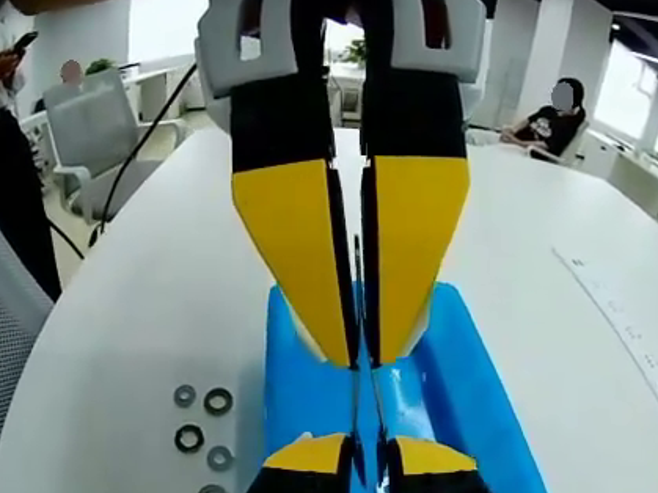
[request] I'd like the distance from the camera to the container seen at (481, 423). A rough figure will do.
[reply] The depth is 15 cm.
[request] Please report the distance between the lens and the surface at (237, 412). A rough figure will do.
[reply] About 18 cm from the camera.
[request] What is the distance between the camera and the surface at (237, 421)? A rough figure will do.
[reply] 18 cm.
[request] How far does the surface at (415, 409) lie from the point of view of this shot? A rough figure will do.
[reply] It's 19 cm away.
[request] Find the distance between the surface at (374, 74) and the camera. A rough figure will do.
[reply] 7 cm, roughly.
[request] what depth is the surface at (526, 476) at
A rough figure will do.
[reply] 10 cm from the camera.
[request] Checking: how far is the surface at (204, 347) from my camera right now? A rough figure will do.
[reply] I'd say 22 cm.
